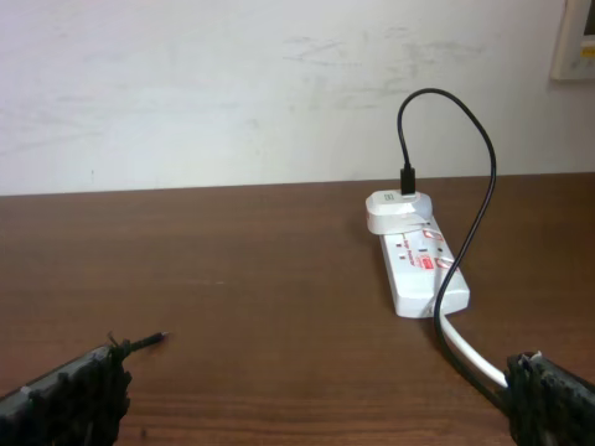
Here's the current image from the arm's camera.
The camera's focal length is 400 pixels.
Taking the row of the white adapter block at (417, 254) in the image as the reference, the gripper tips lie below it.
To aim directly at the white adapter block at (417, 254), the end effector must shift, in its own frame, down.
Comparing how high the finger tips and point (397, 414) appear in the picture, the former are higher.
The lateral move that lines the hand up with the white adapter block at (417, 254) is 0.094 m to the right.
